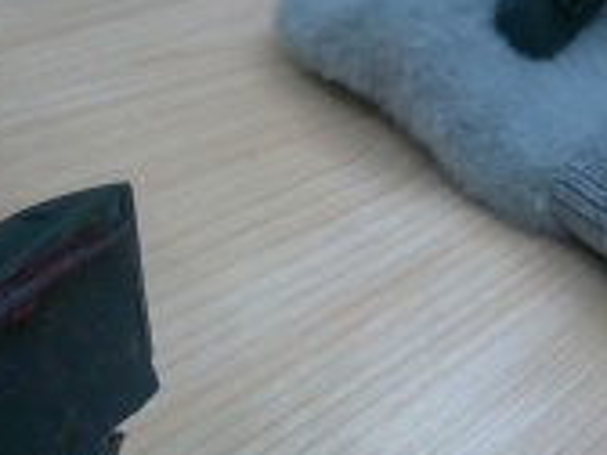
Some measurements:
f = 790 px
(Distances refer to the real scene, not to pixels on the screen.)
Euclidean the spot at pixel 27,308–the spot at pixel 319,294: 12.2cm
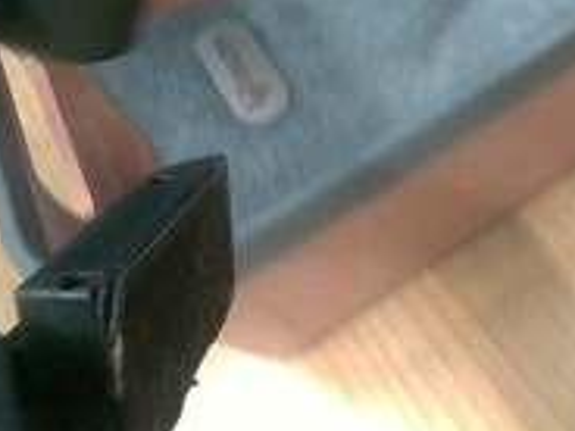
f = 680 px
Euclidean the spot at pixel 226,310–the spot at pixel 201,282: 1.0cm
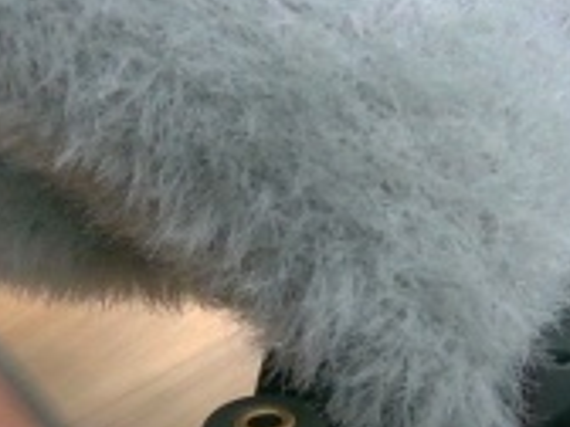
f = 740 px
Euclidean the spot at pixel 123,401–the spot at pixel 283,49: 23.8cm
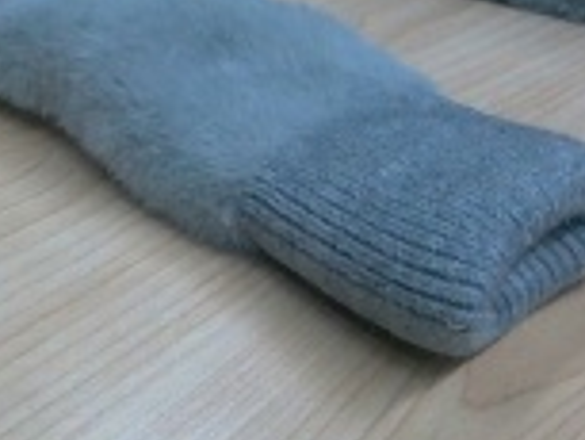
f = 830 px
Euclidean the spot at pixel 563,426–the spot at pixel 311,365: 5.2cm
